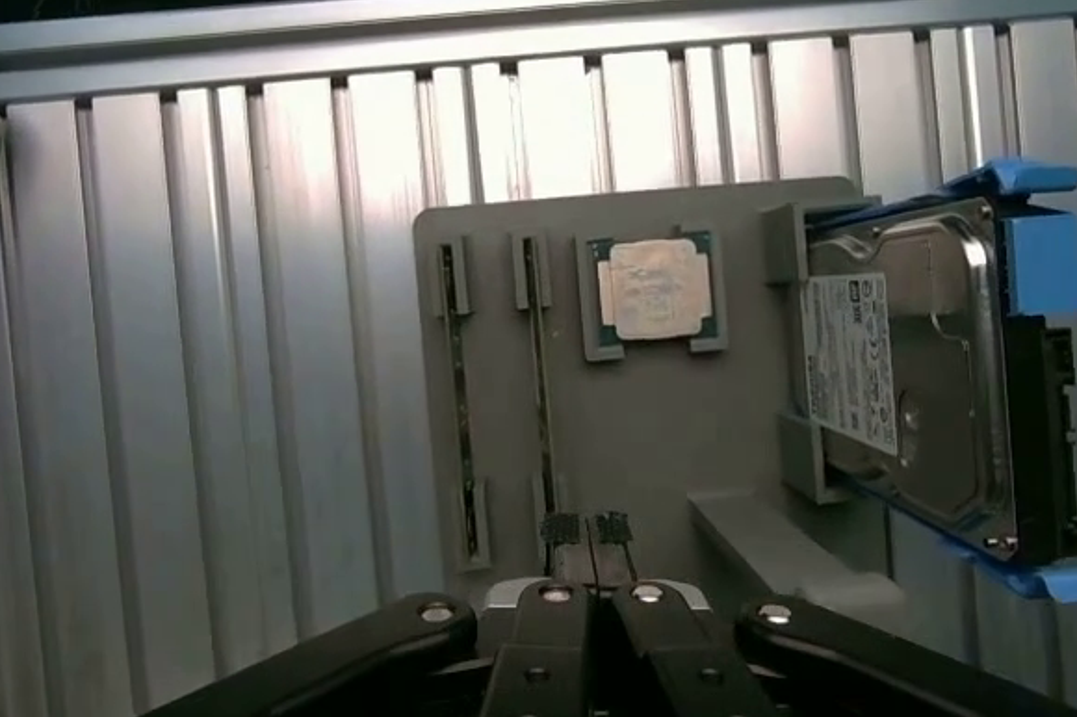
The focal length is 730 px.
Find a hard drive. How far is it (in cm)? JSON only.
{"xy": [936, 378], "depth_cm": 21.7}
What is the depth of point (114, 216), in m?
0.338
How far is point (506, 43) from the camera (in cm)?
34.3
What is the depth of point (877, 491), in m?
0.267
